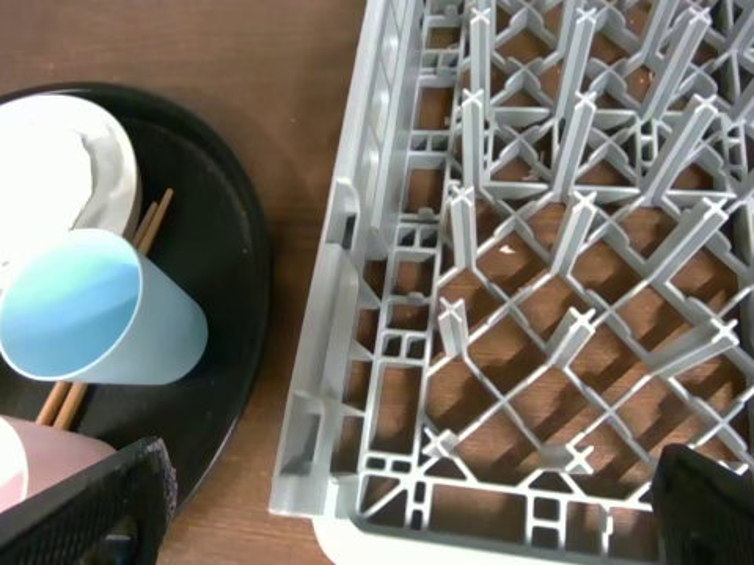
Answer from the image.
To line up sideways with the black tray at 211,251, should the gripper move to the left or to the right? left
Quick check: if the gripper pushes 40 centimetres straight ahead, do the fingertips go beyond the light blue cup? yes
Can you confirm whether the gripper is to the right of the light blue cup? yes
